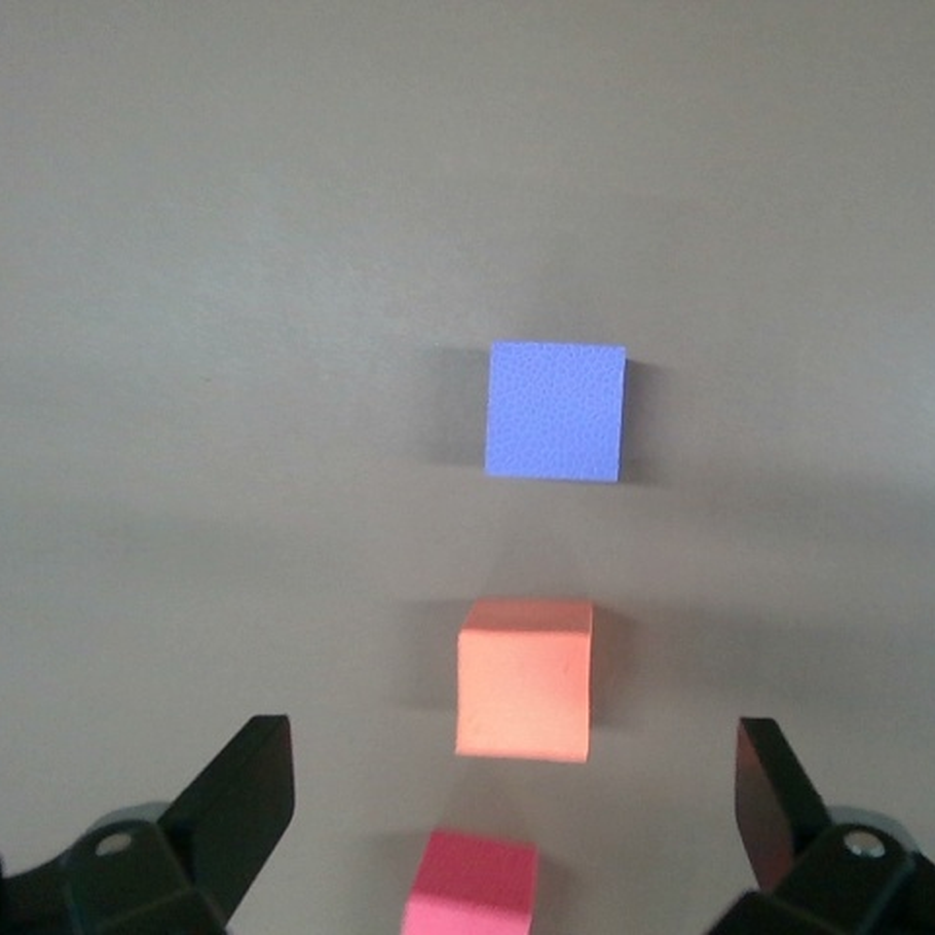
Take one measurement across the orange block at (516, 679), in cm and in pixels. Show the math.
Real size ≈ 6.3 cm
Endpoints: (457, 677), (591, 682)
Apparent size = sqrt((591 - 457)^2 + (682 - 677)^2) = 134 px
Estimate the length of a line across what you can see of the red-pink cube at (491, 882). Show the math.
Real size ≈ 6.4 cm
Endpoints: (413, 882), (536, 882)
Apparent size = 536 - 413 = 123 px
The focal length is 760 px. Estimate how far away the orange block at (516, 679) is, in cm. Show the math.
Depth = focal length * real size / apparent size = 760 * 6.3 / 134 = 35.7 cm
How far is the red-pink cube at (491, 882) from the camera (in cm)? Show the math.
Depth = focal length * real size / apparent size = 760 * 6.4 / 123 = 39.5 cm
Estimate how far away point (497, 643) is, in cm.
35.1
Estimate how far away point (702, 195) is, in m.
0.384
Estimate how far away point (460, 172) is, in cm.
38.6
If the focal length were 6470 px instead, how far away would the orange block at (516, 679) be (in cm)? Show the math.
Depth = focal length * real size / apparent size = 6470 * 6.3 / 134 = 304.2 cm
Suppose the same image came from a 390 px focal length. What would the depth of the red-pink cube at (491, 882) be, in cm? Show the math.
Depth = focal length * real size / apparent size = 390 * 6.4 / 123 = 20.3 cm
